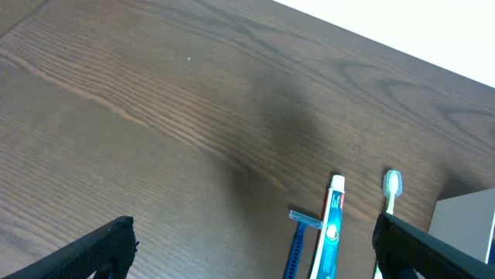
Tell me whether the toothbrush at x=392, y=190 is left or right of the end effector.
right
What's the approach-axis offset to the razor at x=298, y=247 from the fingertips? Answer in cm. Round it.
15 cm
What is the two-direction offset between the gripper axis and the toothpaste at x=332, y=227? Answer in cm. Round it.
11 cm right, 16 cm down
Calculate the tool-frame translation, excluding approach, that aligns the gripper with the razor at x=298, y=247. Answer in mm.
61 mm right, 186 mm down
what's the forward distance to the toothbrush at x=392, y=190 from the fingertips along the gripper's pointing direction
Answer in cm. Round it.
21 cm
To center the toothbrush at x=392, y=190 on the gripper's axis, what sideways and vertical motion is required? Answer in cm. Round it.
20 cm right, 14 cm down
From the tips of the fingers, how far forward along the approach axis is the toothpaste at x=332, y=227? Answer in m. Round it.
0.16 m
